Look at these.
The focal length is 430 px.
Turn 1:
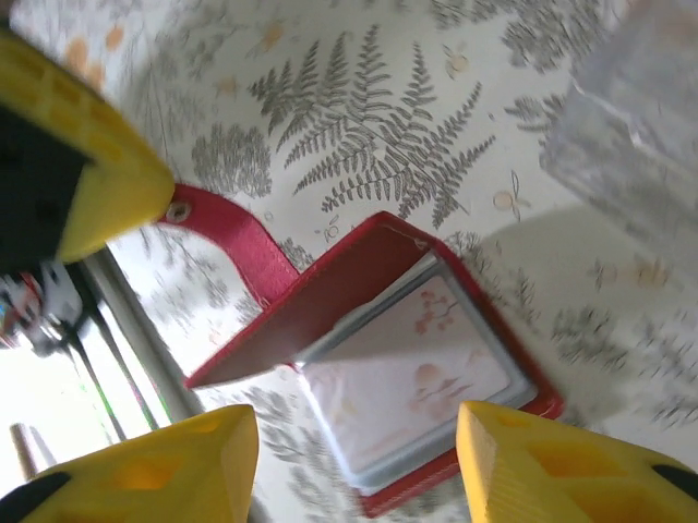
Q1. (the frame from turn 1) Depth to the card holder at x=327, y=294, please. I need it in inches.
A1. Approximately 6.4in.

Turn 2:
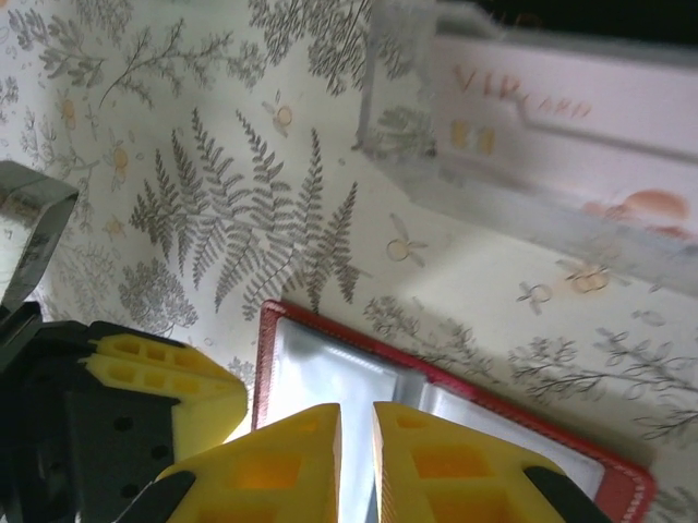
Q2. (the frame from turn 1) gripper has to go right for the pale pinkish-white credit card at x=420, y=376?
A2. Yep.

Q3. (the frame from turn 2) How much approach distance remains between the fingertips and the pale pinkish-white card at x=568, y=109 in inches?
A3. Approximately 1.0in.

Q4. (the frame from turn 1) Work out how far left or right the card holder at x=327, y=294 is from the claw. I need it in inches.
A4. Left: 0.4in.

